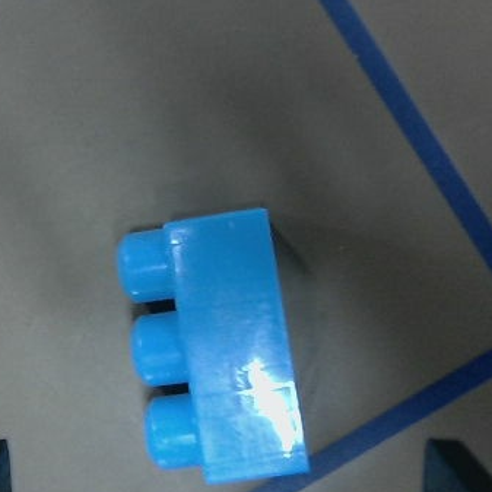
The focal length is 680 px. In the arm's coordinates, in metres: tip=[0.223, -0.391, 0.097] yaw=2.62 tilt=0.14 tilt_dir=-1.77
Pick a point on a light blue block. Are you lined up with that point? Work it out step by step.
Light blue block: at (225, 354)
Where the gripper would land: (217, 384)
Offset right in the picture ≈ 0.002 m
Offset up in the picture ≈ 0.010 m
Picture right, in the arm's axes = (cos(yaw), sin(yaw)) = (cos(2.62), sin(2.62)) = (-0.867, 0.498)
Picture up, in the arm's axes = (-sin(yaw), cos(yaw)) = (-0.498, -0.867)
Move = offset right × picture right + offset up × picture up = 0.002 × (-0.867, 0.498) + 0.010 × (-0.498, -0.867) = (-0.007, -0.008) m
Goal = tip + move = (0.223, -0.391) + (-0.007, -0.008) = (0.216, -0.399) m
Distance to move = √((-0.007)² + (-0.008)²) = 0.011 m
Lined up (within 0.02 m)? 0.011 < 0.02, so yes
